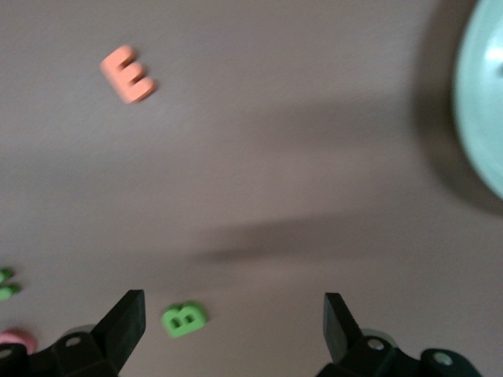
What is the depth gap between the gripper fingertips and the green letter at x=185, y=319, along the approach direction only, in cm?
about 7.5 cm
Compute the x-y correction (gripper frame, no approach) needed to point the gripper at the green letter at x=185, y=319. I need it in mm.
45 mm left, 47 mm down
